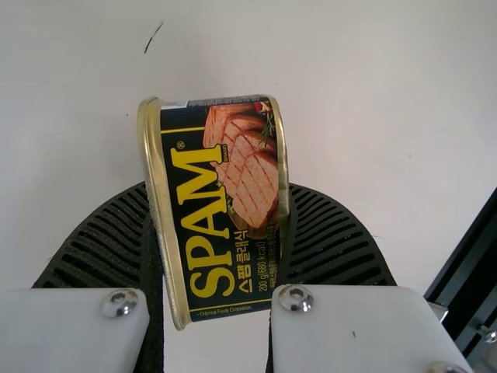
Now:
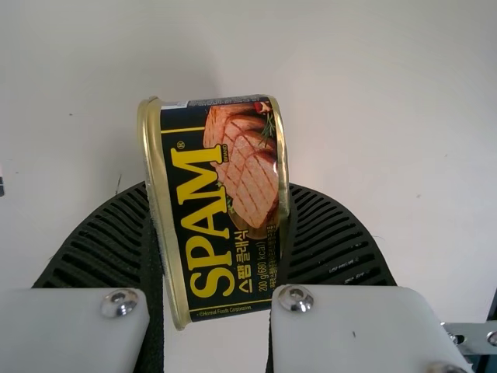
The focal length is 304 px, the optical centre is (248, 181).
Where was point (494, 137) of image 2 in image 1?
[486, 127]
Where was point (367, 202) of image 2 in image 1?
[367, 144]
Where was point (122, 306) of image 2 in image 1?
on the gripper
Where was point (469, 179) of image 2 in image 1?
[455, 157]
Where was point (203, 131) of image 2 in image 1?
moved
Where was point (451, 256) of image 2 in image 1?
[416, 224]
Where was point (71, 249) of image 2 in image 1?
on the gripper
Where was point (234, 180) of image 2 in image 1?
moved
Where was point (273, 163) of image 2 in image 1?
moved
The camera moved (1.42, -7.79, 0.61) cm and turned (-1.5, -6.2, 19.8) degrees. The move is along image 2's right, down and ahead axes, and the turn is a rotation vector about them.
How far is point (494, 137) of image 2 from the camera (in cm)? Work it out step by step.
Match in image 1: (486, 127)
Lens distortion: small
Without the rotation = (486, 127) rotated by (1.5, 6.2, -19.8) degrees = (507, 22)
Shift in y = 22 - 137 = -115 px
Pixels from centre = 22 - 181 = -159 px
Depth = (focal length · move down - pixels from centre · move ahead) / shift = (304 · (-7.79) - (-159) · 0.61) / (-115) = (-2368.16 - (-96.99)) / (-115) = -2271.17 / (-115) = 19.7 cm
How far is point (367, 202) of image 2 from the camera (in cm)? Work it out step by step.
Match in image 1: (367, 144)
Lens distortion: small
Without the rotation = (367, 144) rotated by (1.5, 6.2, -19.8) degrees = (384, 88)
Shift in y = 88 - 202 = -114 px
Pixels from centre = 88 - 181 = -93 px
Depth = (focal length · move down - pixels from centre · move ahead) / shift = (304 · (-7.79) - (-93) · 0.61) / (-114) = (-2368.16 - (-56.73)) / (-114) = -2311.43 / (-114) = 20.3 cm
